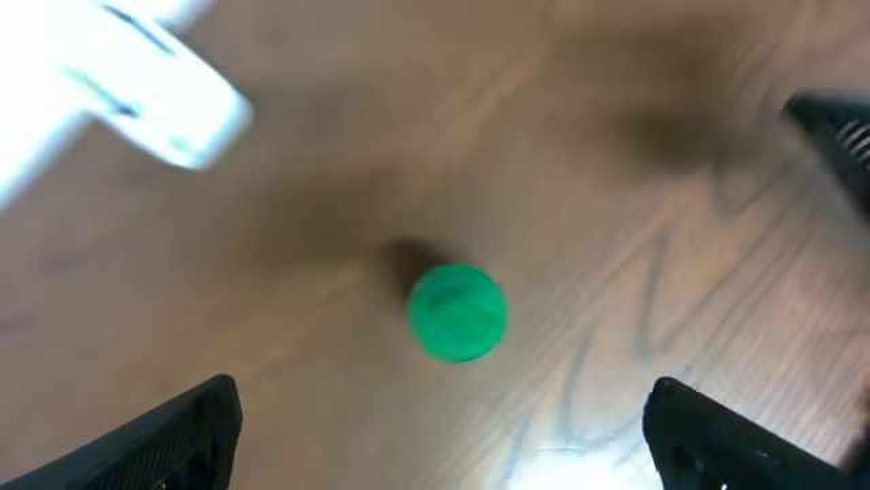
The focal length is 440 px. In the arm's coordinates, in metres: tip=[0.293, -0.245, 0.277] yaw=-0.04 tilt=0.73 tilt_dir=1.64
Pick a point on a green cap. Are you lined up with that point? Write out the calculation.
Green cap: at (457, 312)
Going straight down, the gripper lands at: (468, 376)
Error right in the picture ≈ -0.005 m
Error up in the picture ≈ 0.043 m
Picture right, in the arm's axes = (cos(yaw), sin(yaw)) = (cos(-0.04), sin(-0.04)) = (0.999, -0.040)
Picture up, in the arm's axes = (-sin(yaw), cos(yaw)) = (0.040, 0.999)
Move = error right × picture right + error up × picture up = -0.005 × (0.999, -0.040) + 0.043 × (0.040, 0.999) = (-0.003, 0.043) m
New position = tip + move = (0.293, -0.245) + (-0.003, 0.043) = (0.290, -0.202) m
Distance to move = √((-0.003)² + 0.043²) = 0.043 m
Lined up (within 0.02 m)? 0.043 ≥ 0.02, so no
